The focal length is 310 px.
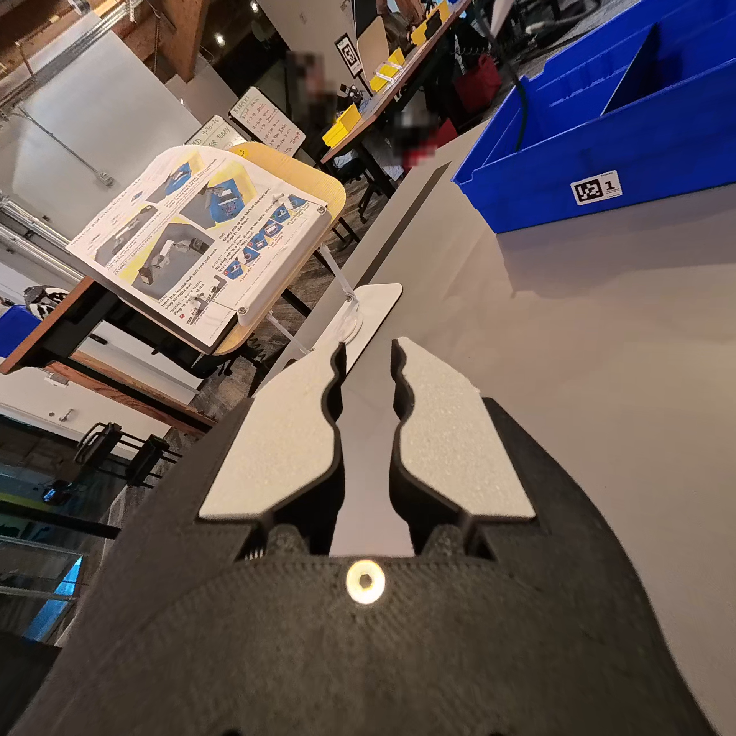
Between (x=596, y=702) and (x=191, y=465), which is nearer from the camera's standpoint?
(x=596, y=702)

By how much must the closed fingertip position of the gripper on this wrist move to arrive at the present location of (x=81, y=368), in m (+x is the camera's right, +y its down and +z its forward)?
(-1.471, 0.013, 1.442)

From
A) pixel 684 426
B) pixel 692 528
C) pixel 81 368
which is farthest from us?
pixel 81 368

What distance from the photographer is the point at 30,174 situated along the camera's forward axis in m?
3.168

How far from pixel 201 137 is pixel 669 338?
1799 millimetres

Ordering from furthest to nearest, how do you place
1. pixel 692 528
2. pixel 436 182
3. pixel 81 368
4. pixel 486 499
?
pixel 81 368, pixel 436 182, pixel 692 528, pixel 486 499

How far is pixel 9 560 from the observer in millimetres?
2908

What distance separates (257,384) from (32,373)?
253.1 cm

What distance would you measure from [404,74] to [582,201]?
2.458 m

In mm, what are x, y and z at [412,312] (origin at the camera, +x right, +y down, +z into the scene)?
(68, -85, 475)

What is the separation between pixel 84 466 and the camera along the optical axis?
1.863 m

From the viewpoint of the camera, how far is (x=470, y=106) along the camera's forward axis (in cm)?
291.0

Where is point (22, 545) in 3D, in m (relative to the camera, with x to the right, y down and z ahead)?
(-3.375, 1.732, 3.016)

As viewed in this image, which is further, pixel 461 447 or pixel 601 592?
pixel 461 447

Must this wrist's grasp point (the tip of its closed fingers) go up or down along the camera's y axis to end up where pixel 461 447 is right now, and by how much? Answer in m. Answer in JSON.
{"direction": "down", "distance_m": 0.030}

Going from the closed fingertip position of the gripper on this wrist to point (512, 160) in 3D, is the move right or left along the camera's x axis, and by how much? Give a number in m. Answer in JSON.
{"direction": "right", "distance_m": 0.151}

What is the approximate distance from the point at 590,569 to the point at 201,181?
0.640 m

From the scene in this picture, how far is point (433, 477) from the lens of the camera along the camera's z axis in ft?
0.229

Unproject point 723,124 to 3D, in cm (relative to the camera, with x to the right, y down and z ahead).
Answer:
(26.7, -18.3, 23.2)

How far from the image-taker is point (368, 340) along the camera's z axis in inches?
19.91

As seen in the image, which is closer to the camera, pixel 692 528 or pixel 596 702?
pixel 596 702

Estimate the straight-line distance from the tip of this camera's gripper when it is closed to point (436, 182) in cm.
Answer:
72.2

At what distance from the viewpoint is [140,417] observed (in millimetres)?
3488

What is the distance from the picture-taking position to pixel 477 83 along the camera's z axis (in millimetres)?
2753

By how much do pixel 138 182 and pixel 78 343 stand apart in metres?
1.148

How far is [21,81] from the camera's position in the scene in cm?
286.0

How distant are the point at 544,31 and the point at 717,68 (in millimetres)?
3872
